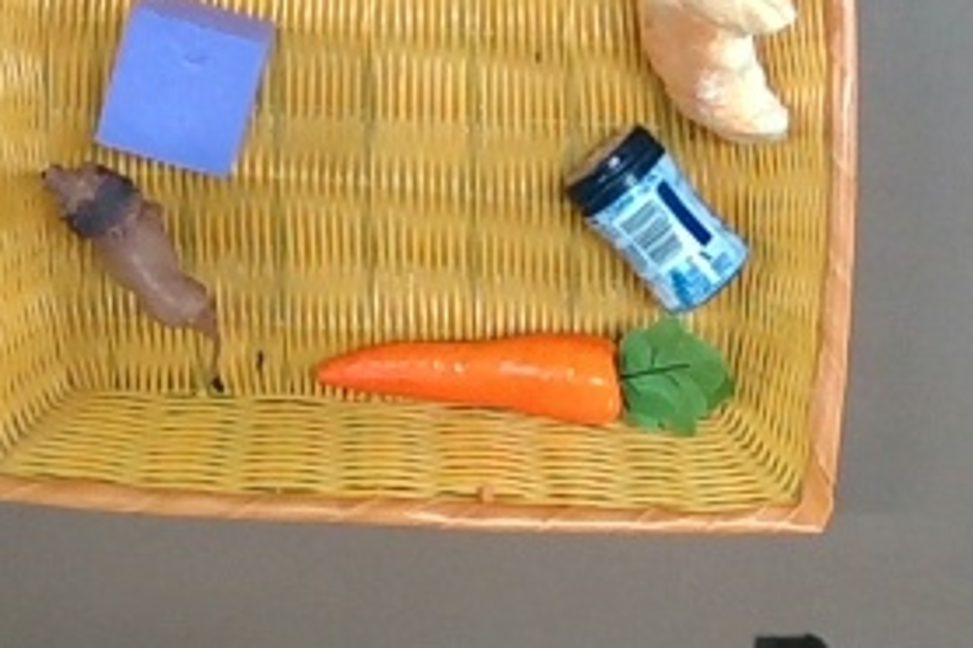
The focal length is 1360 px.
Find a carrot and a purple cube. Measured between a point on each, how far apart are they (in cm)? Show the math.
Carrot: at (554, 373), depth ~ 62.2 cm
Purple cube: at (187, 64), depth ~ 57.5 cm
Gap across the image ~ 21.0 cm
Depth gap = 62.2 - 57.5 = 4.7 cm
Total distance = sqrt(gap across the image**2 + depth gap**2) = sqrt(21.0**2 + 4.7**2) = 21.5 cm
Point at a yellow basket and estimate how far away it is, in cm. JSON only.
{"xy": [453, 1], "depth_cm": 62.3}
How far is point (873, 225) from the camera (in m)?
0.643
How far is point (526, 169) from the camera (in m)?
0.636
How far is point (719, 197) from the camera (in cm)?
62.5
